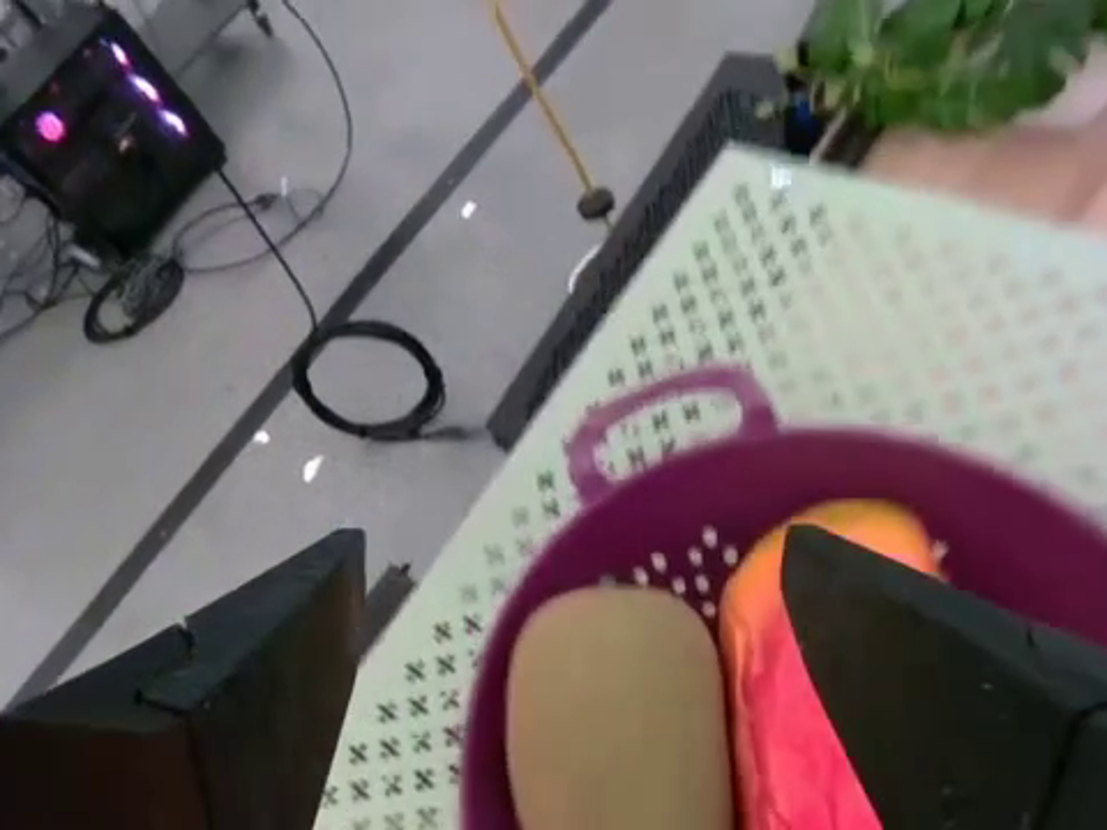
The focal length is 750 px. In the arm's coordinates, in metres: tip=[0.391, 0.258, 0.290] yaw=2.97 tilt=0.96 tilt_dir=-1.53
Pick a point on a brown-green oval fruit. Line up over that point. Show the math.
Brown-green oval fruit: at (607, 699)
Where the gripper would land: (636, 662)
Offset right in the picture ≈ -0.007 m
Offset up in the picture ≈ -0.007 m
Picture right, in the arm's axes = (cos(yaw), sin(yaw)) = (cos(2.97), sin(2.97)) = (-0.985, 0.171)
Picture up, in the arm's axes = (-sin(yaw), cos(yaw)) = (-0.171, -0.985)
Move = offset right · picture right + offset up · picture up = -0.007 · (-0.985, 0.171) + (-0.007) · (-0.171, -0.985) = (0.008, 0.006) m
Target = tip + move = (0.391, 0.258) + (0.008, 0.006) = (0.399, 0.264) m
Distance to move = √(0.008² + 0.006²) = 0.010 m
Lined up to begin with (within 0.02 m)? 0.010 < 0.02, so yes
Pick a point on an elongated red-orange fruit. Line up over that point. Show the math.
Elongated red-orange fruit: at (785, 711)
Where the gripper would land: (636, 662)
Offset right in the picture ≈ 0.028 m
Offset up in the picture ≈ -0.009 m
Picture right, in the arm's axes = (cos(yaw), sin(yaw)) = (cos(2.97), sin(2.97)) = (-0.985, 0.171)
Picture up, in the arm's axes = (-sin(yaw), cos(yaw)) = (-0.171, -0.985)
Move = offset right · picture right + offset up · picture up = 0.028 · (-0.985, 0.171) + (-0.009) · (-0.171, -0.985) = (-0.026, 0.014) m
Target = tip + move = (0.391, 0.258) + (-0.026, 0.014) = (0.365, 0.272) m
Distance to move = √((-0.026)² + 0.014²) = 0.030 m
Lined up to begin with (within 0.02 m)? 0.030 ≥ 0.02, so no
